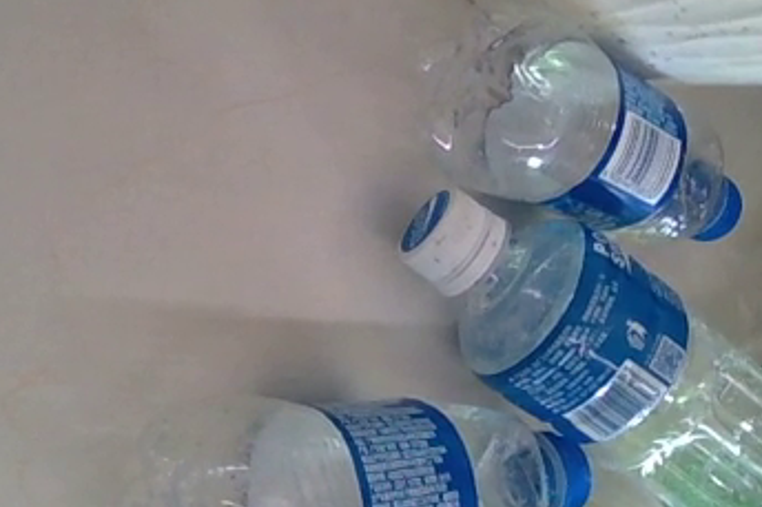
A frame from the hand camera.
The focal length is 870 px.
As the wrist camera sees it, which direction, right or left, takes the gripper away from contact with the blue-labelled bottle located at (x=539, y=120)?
left

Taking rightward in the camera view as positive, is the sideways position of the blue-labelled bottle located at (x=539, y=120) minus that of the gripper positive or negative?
positive

